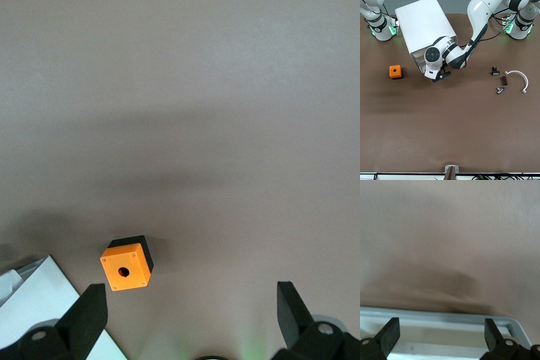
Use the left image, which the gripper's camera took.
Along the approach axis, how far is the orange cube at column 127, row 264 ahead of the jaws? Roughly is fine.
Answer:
14 inches
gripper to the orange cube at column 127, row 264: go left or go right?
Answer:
left
